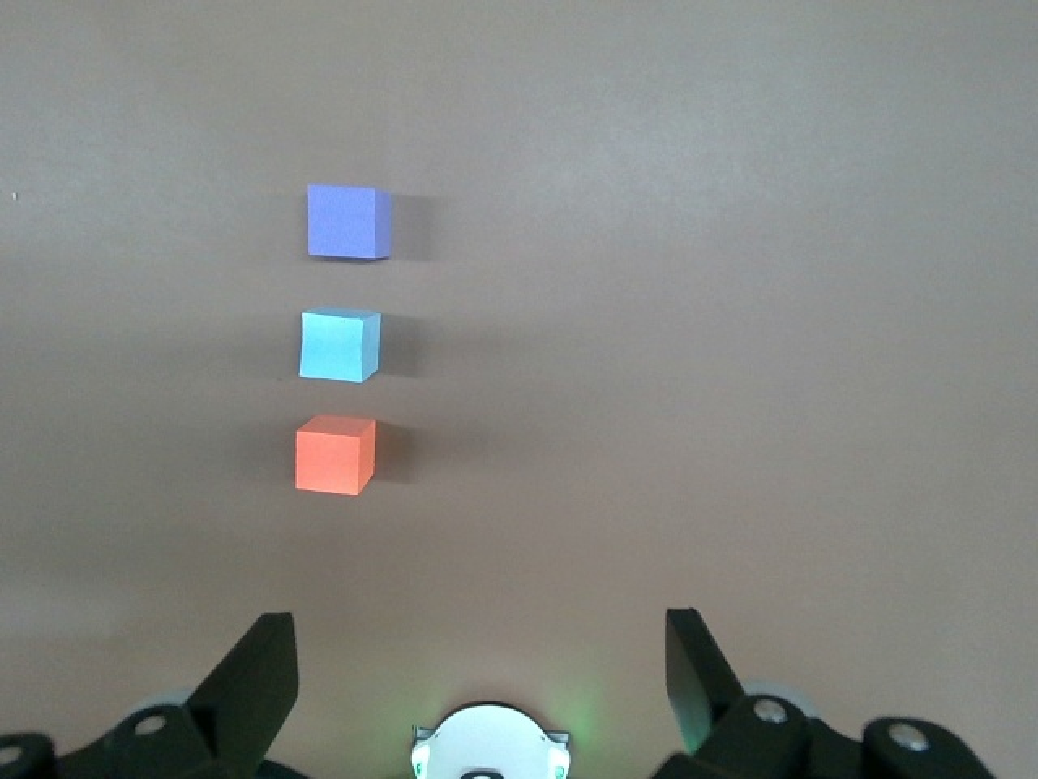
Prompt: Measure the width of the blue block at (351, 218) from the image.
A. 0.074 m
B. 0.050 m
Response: A

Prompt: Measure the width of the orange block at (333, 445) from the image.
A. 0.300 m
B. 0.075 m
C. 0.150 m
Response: B

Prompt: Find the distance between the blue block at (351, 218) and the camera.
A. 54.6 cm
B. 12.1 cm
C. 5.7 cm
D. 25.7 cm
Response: A

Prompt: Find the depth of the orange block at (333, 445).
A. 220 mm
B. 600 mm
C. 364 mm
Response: B

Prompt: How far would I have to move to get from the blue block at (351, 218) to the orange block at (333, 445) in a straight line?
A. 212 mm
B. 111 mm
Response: A

